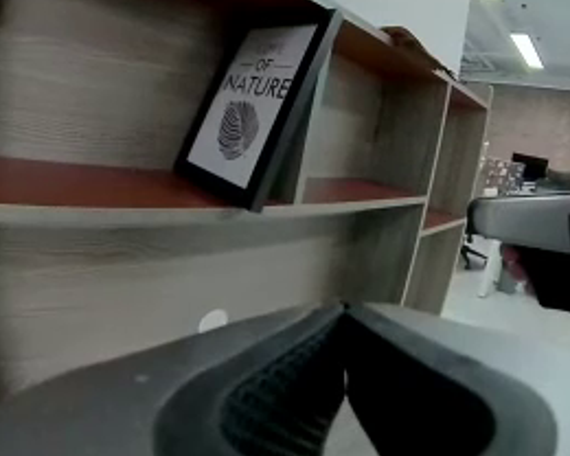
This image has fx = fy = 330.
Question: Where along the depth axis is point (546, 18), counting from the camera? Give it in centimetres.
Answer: 251.3

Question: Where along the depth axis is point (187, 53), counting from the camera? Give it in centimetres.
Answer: 33.0

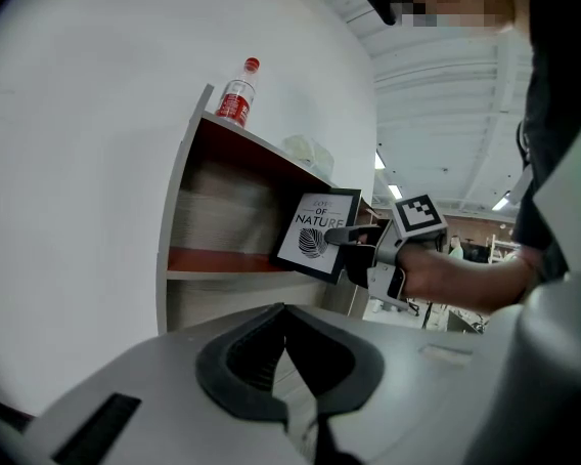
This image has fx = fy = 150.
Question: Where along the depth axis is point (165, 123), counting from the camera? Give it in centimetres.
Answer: 20.4

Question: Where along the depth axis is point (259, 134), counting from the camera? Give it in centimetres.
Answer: 34.8

